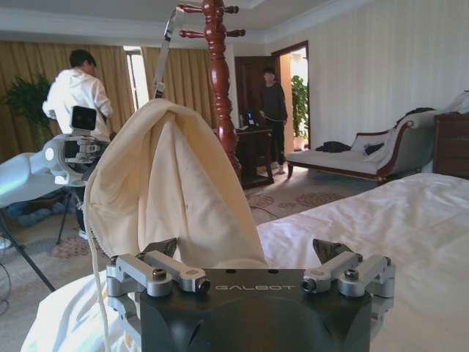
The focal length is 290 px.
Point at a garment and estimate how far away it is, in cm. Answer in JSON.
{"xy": [74, 88], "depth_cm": 236.6}
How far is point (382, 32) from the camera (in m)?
3.557
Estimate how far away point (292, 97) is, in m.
5.358
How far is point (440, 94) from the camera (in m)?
3.129
